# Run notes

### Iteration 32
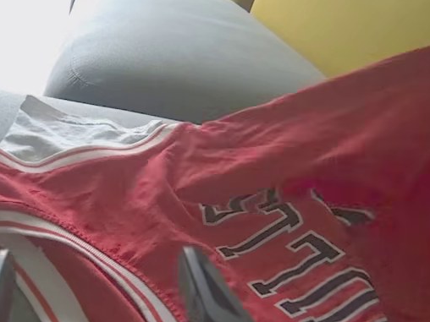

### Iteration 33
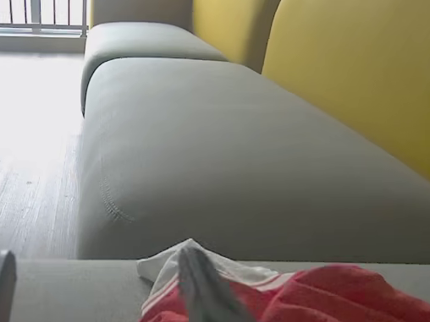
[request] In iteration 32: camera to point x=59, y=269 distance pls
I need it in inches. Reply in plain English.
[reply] Approximately 8.1in.
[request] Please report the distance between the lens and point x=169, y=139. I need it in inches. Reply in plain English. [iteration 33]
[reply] Depth: 30.0in.
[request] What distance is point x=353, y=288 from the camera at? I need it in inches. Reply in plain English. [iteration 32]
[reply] The depth is 9.7in.
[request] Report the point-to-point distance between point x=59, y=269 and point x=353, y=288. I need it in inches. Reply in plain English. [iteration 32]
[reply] Estimated: 6.4in.
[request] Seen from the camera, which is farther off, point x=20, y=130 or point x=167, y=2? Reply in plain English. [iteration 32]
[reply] Point x=167, y=2, by depth.
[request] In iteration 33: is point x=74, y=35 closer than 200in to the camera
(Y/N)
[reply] Y
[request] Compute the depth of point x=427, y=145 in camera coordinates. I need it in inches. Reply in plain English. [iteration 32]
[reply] Looks like 12.2in.
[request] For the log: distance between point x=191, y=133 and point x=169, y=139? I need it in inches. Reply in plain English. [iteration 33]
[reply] I'd say 2.0in.
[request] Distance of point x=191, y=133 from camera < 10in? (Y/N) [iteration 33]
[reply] N
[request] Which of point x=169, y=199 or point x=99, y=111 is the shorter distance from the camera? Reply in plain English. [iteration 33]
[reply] It looks like point x=169, y=199 is nearer.
